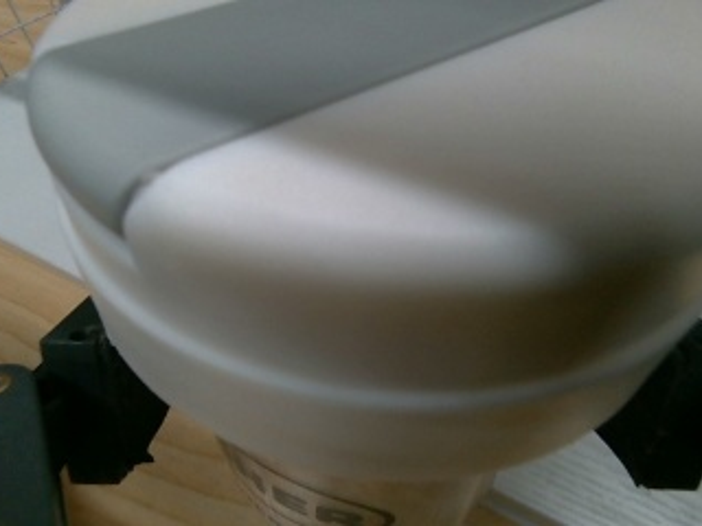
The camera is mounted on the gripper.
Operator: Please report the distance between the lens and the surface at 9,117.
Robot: Depth: 256 mm.
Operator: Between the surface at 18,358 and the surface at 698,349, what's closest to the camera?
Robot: I'd say the surface at 698,349.
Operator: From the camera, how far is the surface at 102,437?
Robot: 72 mm.
